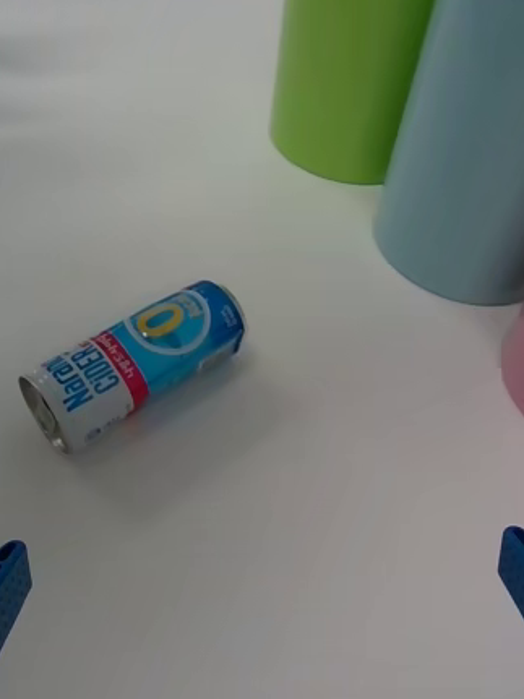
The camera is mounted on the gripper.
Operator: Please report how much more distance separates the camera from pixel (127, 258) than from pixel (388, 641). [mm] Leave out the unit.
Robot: 163
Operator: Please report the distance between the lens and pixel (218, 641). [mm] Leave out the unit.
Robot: 310
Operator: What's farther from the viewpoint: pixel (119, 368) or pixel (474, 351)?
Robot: pixel (474, 351)
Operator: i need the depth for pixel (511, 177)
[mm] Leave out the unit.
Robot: 415
